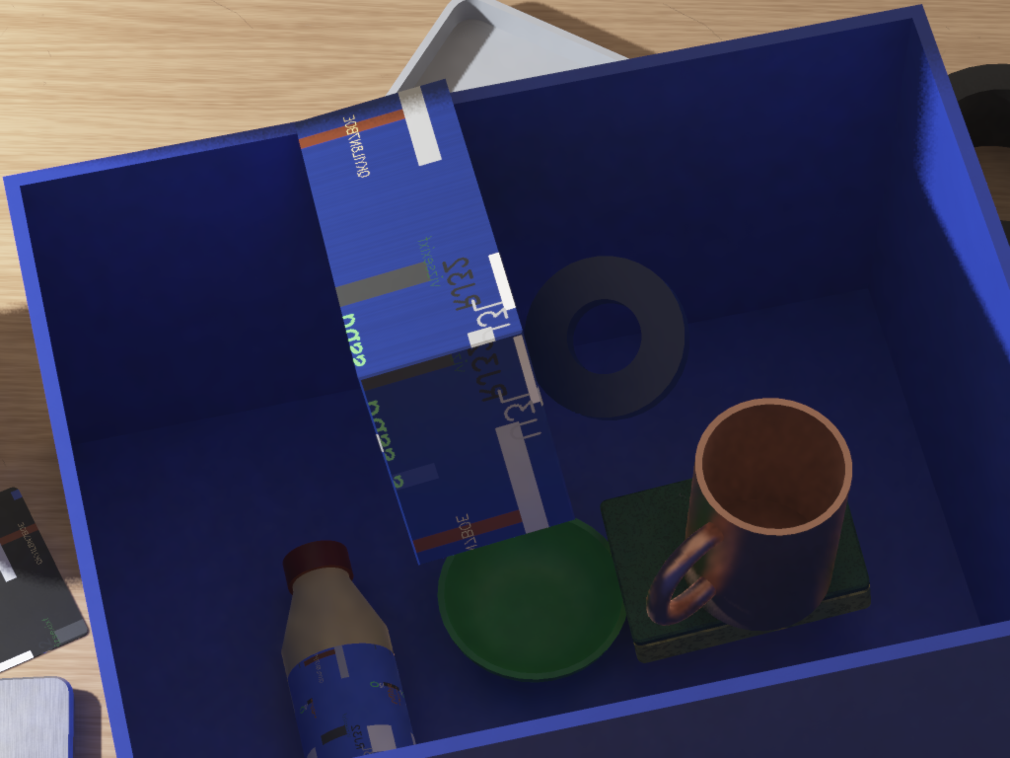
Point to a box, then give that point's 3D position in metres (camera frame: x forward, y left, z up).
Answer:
(432, 323), at (1.453, 0.028, 0.022)

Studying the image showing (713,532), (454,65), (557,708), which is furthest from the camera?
(454,65)

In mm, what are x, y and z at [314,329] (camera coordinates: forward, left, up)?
(1700, 87, 23)

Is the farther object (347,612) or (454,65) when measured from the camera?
(454,65)

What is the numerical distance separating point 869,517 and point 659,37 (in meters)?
0.29

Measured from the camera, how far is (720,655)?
1.68 m

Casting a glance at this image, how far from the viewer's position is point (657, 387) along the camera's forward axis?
1.57 meters

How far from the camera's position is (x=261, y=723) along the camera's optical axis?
1.66m

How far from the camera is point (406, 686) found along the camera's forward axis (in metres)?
1.67

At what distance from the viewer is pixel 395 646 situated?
66.28 inches

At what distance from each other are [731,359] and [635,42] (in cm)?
19.2

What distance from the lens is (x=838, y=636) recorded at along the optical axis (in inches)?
66.43

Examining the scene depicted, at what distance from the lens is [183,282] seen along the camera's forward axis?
5.387ft

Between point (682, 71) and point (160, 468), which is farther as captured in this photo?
point (160, 468)

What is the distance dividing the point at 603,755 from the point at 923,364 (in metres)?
0.33

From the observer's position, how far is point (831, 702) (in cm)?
146.0

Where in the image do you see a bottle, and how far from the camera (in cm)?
(339,660), 162.6 cm

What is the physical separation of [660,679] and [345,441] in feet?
0.62

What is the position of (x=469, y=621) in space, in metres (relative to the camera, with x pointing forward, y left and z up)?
(1.682, 0.016, -0.110)
